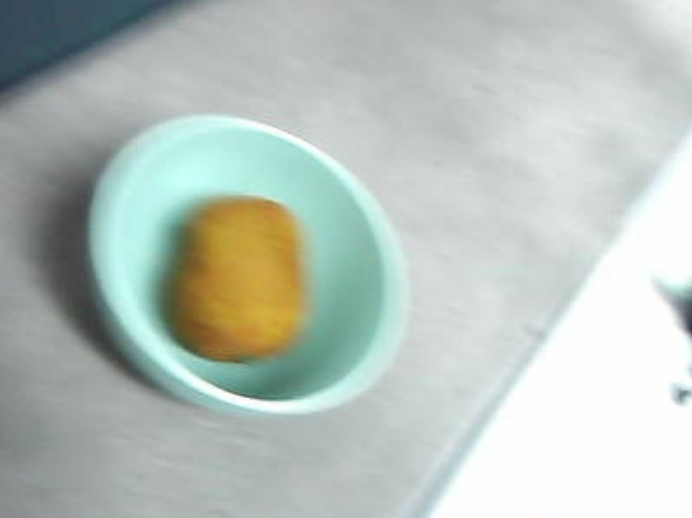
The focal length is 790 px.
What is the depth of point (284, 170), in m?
0.336
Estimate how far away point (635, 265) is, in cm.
49.7
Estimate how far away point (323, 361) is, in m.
0.322
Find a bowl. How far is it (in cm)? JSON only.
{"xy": [351, 293], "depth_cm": 33.6}
